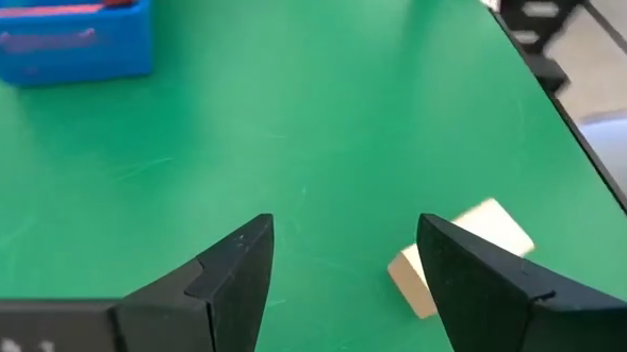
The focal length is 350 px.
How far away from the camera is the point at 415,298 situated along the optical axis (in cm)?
16.4

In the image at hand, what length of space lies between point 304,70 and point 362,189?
0.347 feet

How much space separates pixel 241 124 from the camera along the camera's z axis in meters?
0.226

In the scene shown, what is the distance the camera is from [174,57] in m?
0.252

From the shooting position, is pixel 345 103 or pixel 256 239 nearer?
pixel 256 239

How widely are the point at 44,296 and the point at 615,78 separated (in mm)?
2255

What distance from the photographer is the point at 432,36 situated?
29.0 cm

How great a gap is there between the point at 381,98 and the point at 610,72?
2.067m

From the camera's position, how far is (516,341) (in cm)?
6.3

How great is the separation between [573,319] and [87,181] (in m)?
0.221

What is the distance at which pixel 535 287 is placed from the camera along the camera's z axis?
2.42 inches

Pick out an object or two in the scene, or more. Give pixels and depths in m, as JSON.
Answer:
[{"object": "block", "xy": [496, 229], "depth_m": 0.167}]

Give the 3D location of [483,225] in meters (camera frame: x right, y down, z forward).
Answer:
(0.083, 0.024, 0.167)

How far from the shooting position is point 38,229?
0.178 meters

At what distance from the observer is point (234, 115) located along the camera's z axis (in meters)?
0.229

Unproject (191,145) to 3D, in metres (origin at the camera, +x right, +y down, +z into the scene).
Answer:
(-0.076, -0.019, 0.214)

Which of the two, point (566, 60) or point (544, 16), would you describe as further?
point (566, 60)

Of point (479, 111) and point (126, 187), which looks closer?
point (126, 187)
